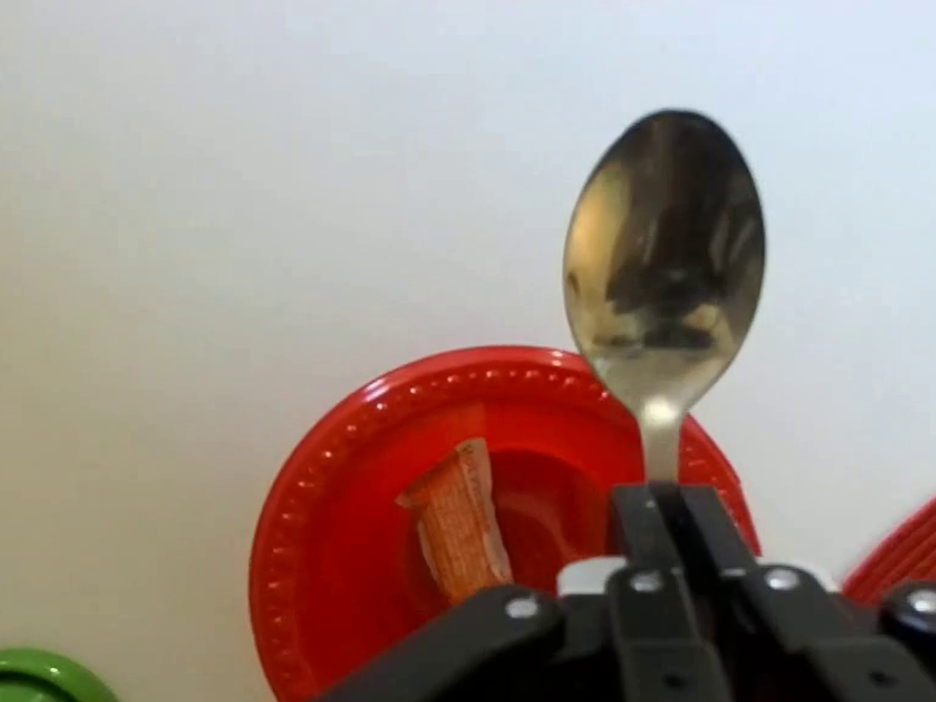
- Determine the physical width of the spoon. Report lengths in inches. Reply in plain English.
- Approximately 1.5 inches.
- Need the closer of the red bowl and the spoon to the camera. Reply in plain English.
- The spoon, it seems.
